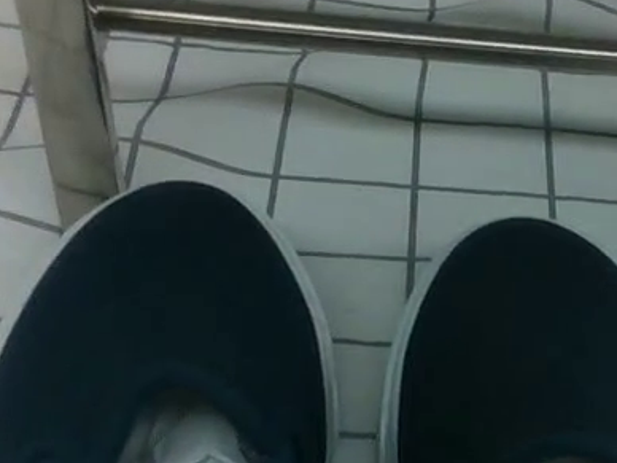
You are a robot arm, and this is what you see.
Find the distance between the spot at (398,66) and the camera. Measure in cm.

55.6 centimeters

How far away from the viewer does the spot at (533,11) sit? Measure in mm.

594 millimeters

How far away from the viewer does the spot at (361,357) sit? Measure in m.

0.436 meters

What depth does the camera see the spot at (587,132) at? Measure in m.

0.528 meters

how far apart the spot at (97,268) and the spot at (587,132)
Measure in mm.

223 millimeters

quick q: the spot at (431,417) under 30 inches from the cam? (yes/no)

yes

